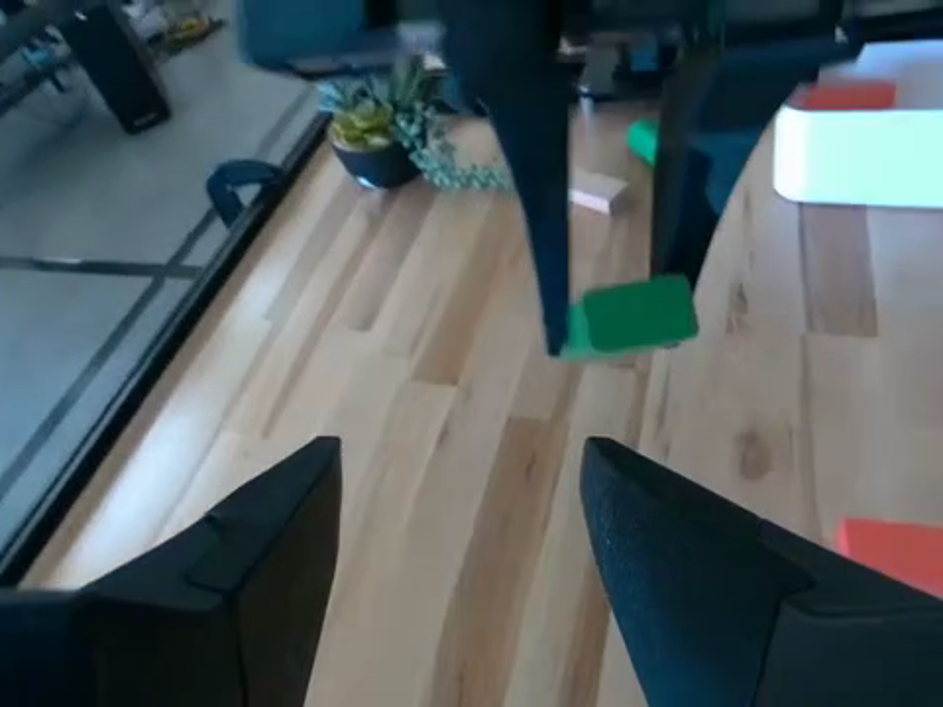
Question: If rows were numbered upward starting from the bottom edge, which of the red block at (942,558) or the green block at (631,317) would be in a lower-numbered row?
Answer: The red block

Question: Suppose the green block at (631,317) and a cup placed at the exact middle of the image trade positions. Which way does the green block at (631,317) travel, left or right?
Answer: Left

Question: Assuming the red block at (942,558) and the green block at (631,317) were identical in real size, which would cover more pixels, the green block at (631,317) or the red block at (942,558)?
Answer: The green block

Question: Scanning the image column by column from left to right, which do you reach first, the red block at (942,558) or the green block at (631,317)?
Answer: The green block

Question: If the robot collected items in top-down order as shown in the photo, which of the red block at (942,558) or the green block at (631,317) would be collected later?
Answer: The red block

